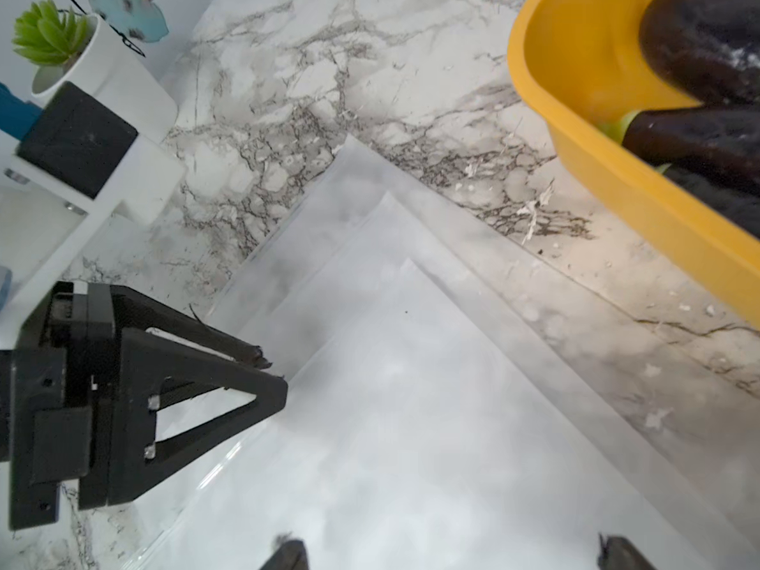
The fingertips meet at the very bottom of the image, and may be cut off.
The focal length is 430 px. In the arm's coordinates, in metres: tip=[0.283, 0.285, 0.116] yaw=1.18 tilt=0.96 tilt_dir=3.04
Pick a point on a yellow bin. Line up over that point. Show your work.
Yellow bin: at (582, 76)
Going straight down, the gripper lands at: (535, 556)
Error right in the image: about 0.049 m
Error up in the image: about 0.196 m
Image right, in the arm's axes = (cos(yaw), sin(yaw)) = (cos(1.18), sin(1.18)) = (0.381, 0.925)
Image up, in the arm's axes = (-sin(yaw), cos(yaw)) = (-0.925, 0.381)
Move = error right * image right + error up * image up = 0.049 * (0.381, 0.925) + 0.196 * (-0.925, 0.381) = (-0.163, 0.120) m
New position = tip + move = (0.283, 0.285) + (-0.163, 0.120) = (0.120, 0.405) m
Distance to move = sqrt((-0.163)^2 + 0.120^2) = 0.202 m
Lined up to begin with (within 0.02 m)? 0.202 >= 0.02, so no
